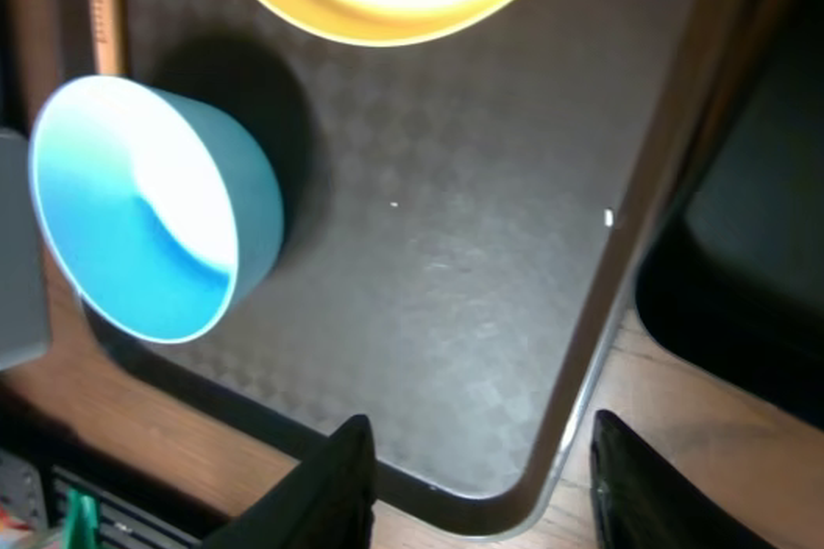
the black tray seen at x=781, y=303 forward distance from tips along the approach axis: 9.7 cm
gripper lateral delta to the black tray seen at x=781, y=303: right by 11.6 cm
